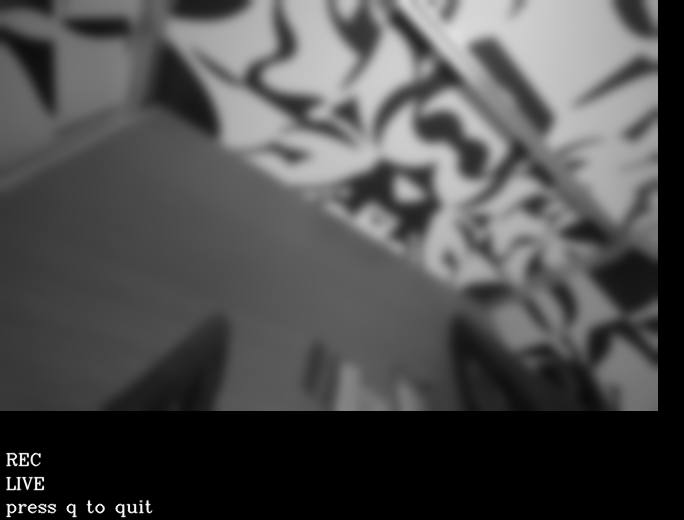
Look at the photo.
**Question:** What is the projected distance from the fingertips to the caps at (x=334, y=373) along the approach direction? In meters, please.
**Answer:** 0.128

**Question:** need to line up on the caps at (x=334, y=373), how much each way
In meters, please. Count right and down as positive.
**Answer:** (-0.002, 0.276)

